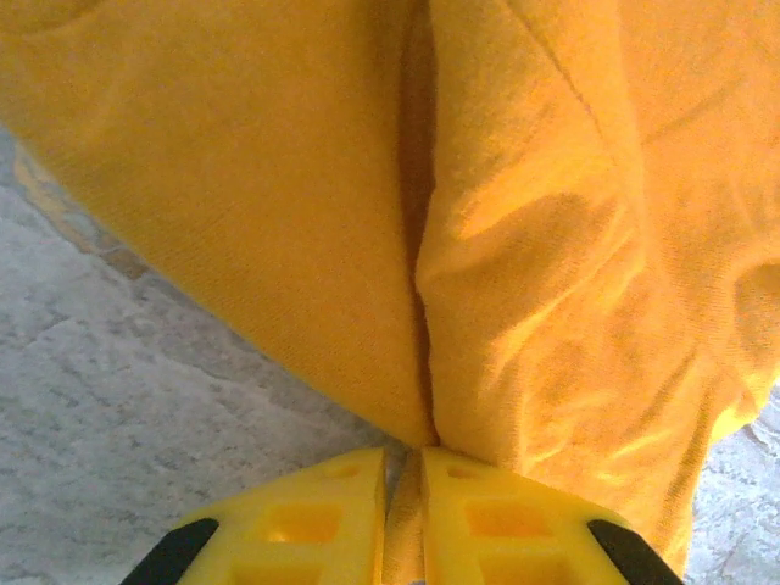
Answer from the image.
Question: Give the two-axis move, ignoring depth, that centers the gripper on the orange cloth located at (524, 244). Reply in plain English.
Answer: Adjust 0.02 m to the right and 0.04 m up.

